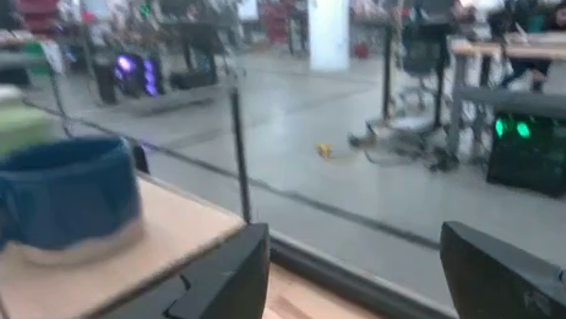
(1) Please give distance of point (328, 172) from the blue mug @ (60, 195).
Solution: 2.60 m
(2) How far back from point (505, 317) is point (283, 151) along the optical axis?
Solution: 3.27 m
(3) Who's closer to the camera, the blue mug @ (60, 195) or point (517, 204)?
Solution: the blue mug @ (60, 195)
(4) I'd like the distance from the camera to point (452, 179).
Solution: 2.64 m
